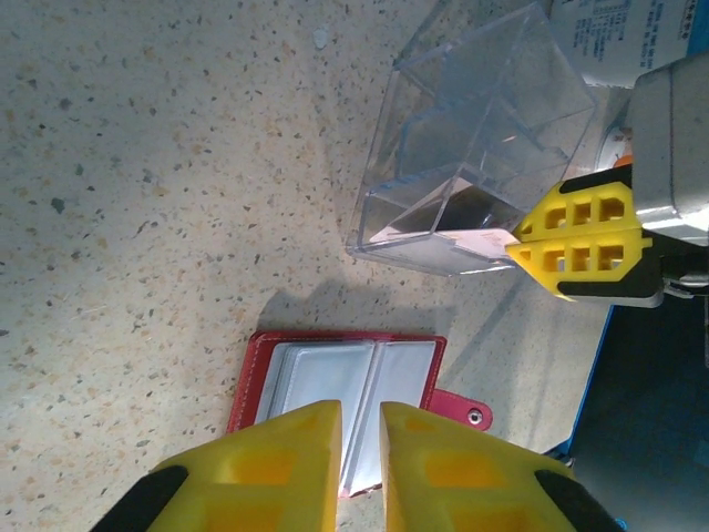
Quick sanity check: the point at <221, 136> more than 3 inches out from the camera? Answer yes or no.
Yes
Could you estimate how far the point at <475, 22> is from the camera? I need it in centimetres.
24.7 centimetres
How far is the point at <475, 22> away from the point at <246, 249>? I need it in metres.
0.190 metres
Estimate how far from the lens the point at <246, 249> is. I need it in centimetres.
17.5 centimetres
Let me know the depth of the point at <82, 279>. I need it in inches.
5.3 inches
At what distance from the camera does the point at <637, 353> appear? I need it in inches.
26.6 inches
